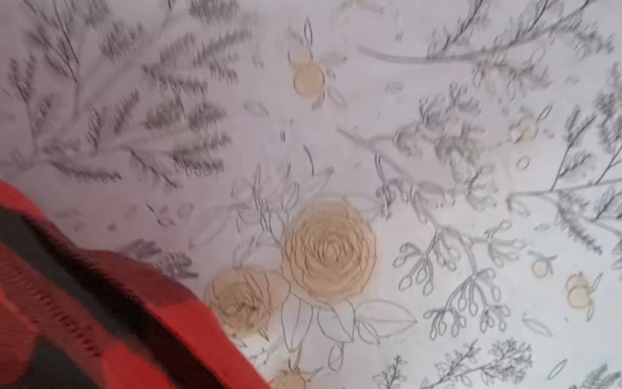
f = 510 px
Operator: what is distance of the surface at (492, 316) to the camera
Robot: I'd say 21.7 centimetres.
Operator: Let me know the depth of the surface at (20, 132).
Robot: 19.1 centimetres, roughly.
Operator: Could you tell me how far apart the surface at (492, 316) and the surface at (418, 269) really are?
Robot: About 3.7 centimetres apart.
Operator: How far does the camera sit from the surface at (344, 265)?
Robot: 20.9 centimetres, roughly.
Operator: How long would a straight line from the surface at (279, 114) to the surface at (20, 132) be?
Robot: approx 10.1 centimetres
